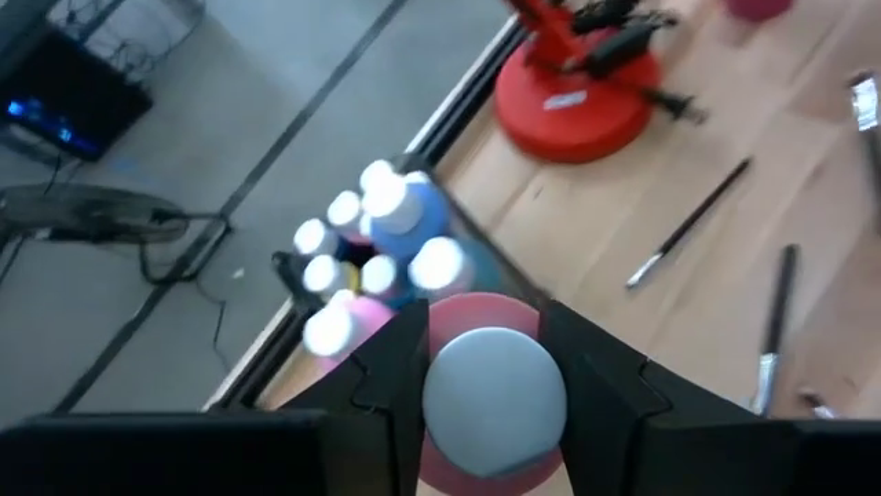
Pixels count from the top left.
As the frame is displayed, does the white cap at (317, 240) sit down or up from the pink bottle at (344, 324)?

Up

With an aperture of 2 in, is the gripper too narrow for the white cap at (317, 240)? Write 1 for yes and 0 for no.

0

